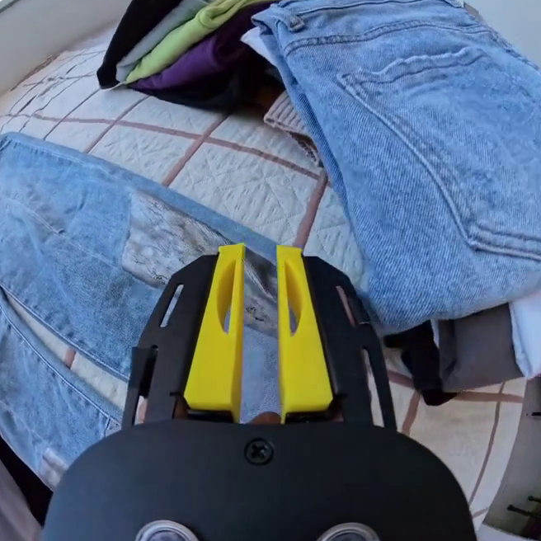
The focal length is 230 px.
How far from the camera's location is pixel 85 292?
0.631ft

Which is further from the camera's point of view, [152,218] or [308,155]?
[308,155]

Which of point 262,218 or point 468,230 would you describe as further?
point 262,218

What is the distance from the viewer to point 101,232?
217 mm

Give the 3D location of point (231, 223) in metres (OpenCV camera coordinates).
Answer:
(-0.042, -0.051, 0.245)

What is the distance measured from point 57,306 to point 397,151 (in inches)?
13.02

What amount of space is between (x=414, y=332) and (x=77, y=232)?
1.251 feet

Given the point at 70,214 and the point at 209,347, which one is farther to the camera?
the point at 70,214

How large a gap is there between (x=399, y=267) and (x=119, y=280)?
0.237 meters

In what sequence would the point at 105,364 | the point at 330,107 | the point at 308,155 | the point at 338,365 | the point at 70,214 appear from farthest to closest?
the point at 308,155 > the point at 70,214 > the point at 105,364 > the point at 330,107 > the point at 338,365

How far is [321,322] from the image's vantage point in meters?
0.081

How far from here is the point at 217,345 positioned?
0.072 meters

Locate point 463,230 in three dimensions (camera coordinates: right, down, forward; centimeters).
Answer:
(9.6, -2.1, 9.1)

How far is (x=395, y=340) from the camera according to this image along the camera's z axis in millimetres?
214

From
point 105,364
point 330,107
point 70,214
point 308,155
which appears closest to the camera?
point 330,107

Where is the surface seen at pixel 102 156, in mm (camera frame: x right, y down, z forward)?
(-249, -174, 267)

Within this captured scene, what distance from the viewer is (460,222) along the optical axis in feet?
0.302

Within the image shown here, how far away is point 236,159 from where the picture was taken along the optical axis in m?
0.282

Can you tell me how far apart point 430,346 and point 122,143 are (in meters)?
0.466

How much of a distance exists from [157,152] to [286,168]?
18.1 cm

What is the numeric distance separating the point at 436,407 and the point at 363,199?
249mm

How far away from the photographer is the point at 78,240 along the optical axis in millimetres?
209

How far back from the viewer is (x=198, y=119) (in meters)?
0.306
